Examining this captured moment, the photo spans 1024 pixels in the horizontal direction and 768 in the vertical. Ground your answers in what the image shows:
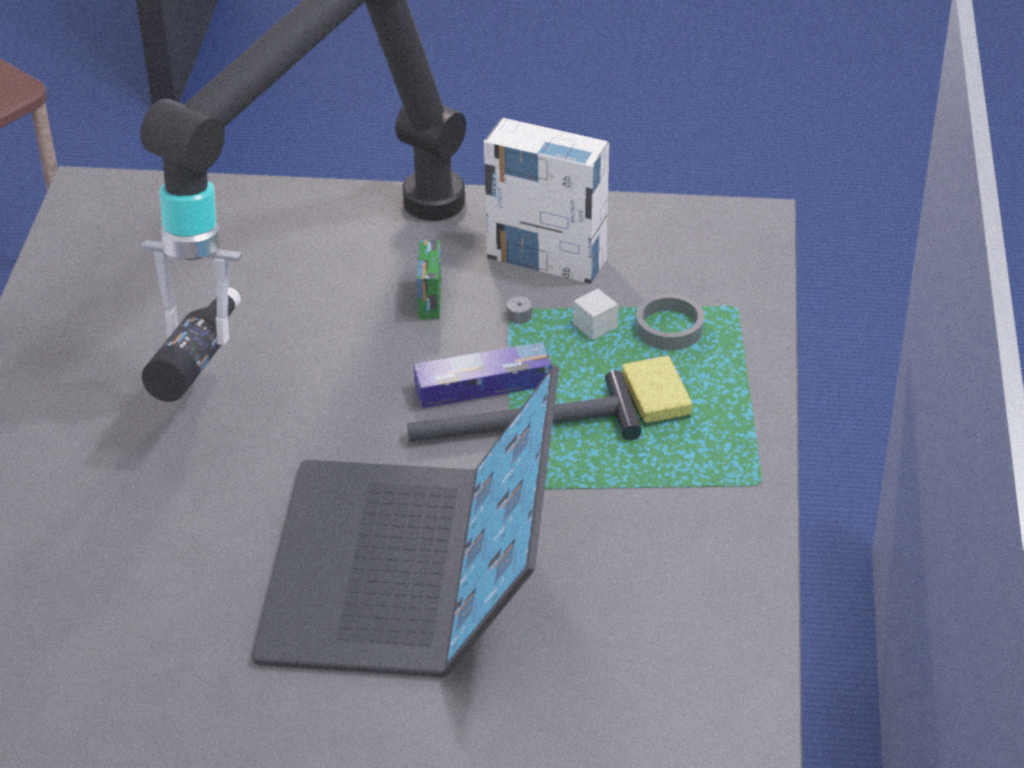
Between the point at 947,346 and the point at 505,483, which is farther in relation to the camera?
the point at 947,346

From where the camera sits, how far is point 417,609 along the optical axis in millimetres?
2469

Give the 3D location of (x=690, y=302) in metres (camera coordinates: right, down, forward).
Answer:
(0.245, -0.112, 2.870)

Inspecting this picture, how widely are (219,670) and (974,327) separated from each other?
97.1 cm

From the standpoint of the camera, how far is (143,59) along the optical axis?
476.6cm

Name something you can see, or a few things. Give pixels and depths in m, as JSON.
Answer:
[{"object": "block", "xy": [595, 314], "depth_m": 2.824}]

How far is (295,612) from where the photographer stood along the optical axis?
2468 mm

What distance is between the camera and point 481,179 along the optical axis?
4.400m

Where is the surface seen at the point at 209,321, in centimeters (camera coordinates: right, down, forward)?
(-39.1, -8.1, 270.1)

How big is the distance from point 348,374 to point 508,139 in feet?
1.281

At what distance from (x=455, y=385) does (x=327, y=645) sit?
45.4cm

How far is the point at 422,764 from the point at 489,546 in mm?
274

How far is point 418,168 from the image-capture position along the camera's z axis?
3.027m

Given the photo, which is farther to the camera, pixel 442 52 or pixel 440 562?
pixel 442 52

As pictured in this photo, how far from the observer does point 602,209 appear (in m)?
2.903

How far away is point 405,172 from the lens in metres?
4.422

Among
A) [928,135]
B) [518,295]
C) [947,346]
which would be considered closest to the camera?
[947,346]

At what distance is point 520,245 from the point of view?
2.950m
